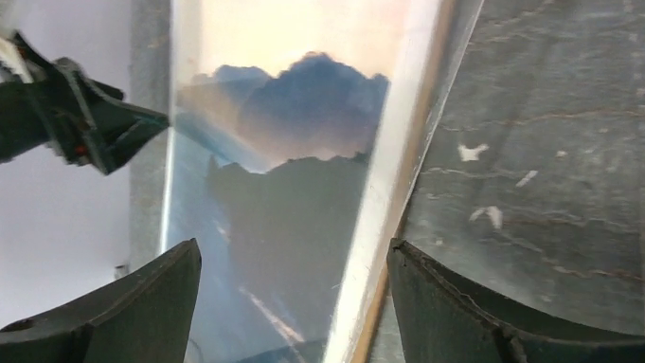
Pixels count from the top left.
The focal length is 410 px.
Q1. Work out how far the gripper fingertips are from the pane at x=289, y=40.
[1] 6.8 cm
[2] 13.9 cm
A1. 2

